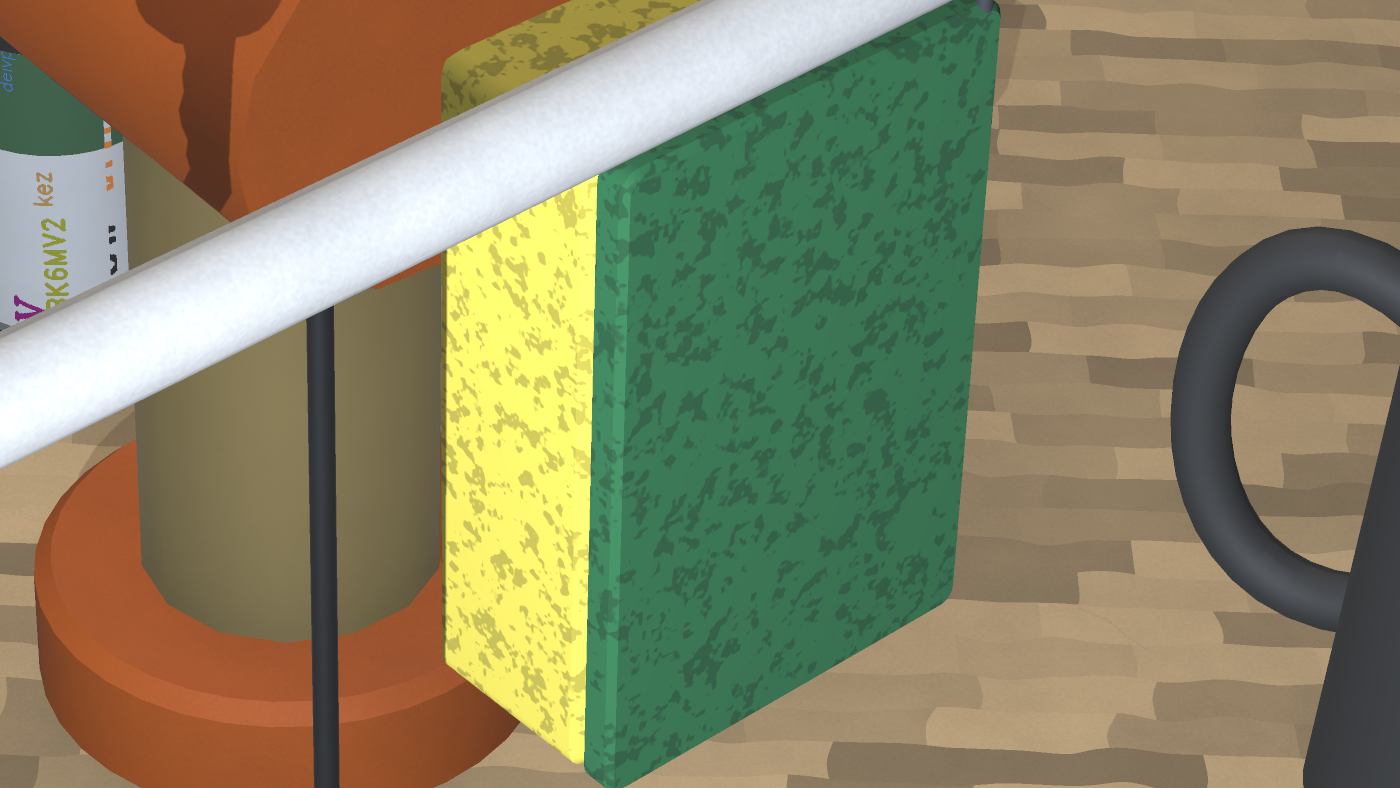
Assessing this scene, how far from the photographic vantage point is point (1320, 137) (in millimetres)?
1295

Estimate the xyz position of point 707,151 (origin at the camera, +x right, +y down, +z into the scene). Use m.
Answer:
(0.001, -0.030, 0.569)

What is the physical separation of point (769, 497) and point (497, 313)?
0.047 metres

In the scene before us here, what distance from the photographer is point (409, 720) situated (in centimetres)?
104.3

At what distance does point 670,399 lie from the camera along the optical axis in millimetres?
588

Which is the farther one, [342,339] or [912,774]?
[912,774]

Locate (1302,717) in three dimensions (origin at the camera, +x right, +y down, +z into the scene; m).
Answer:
(0.142, 0.076, 1.097)

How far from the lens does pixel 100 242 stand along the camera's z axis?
115.8cm

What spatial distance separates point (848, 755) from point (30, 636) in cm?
19.6

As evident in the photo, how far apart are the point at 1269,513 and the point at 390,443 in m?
0.247

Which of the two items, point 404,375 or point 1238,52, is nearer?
point 404,375

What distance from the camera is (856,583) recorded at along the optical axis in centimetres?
63.7

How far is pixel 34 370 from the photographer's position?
1.629ft

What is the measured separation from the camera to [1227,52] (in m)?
1.329

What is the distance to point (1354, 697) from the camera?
2.402ft

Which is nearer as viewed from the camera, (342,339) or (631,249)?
(631,249)

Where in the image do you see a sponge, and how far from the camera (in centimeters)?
(712, 390), 59.3 centimeters

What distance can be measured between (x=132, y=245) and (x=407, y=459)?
3.09 inches
